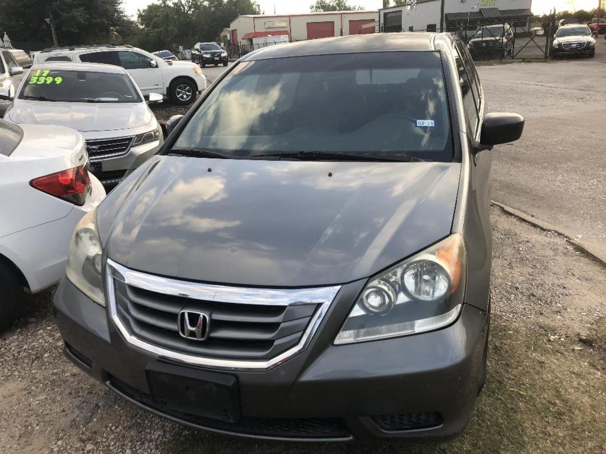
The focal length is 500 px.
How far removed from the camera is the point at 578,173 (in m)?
6.05

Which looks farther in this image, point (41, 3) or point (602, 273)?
point (41, 3)

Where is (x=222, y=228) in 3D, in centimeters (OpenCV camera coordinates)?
(-33, 0, 203)

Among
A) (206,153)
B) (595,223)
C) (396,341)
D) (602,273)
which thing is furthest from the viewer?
(595,223)

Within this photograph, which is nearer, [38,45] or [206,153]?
[206,153]

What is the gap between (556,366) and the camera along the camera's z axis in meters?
2.61

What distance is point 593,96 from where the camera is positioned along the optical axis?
40.5ft

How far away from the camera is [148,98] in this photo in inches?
288

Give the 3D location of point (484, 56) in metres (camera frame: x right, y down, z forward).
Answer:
(10.03, -9.48, 27.47)

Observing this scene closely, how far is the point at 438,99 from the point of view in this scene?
278 cm

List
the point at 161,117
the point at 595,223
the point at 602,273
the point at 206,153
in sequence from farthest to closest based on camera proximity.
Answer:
1. the point at 161,117
2. the point at 595,223
3. the point at 602,273
4. the point at 206,153

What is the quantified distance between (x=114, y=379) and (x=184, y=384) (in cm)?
48

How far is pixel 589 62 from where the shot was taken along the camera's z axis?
71.3 feet

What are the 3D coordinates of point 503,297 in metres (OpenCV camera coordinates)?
(1.34, 0.47, 3.31)

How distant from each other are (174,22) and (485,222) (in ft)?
275

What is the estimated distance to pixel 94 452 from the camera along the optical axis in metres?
2.18

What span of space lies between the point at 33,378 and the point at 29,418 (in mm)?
338

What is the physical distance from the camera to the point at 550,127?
8898 mm

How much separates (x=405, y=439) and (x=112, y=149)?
197 inches

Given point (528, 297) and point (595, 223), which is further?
point (595, 223)

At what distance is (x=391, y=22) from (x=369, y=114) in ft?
161

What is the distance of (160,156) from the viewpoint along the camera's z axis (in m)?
2.92

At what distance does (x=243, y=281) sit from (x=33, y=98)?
631cm
